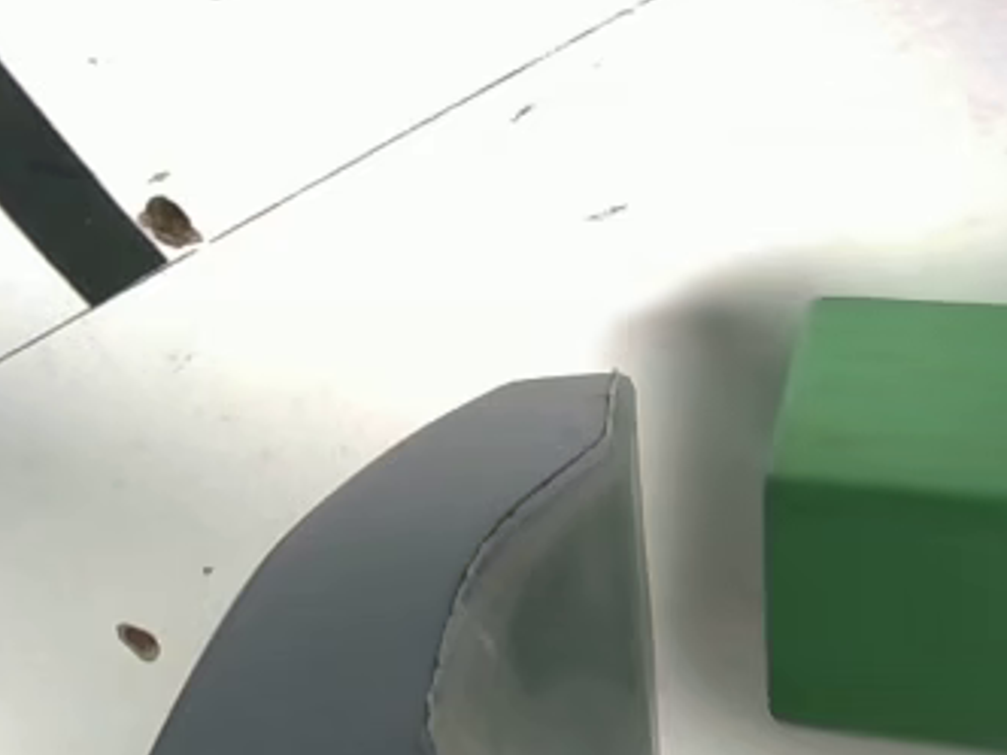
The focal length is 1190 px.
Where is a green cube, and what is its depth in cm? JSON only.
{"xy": [963, 523], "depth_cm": 12.2}
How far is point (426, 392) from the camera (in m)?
0.182
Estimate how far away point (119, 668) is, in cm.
25.3
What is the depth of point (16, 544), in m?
0.234
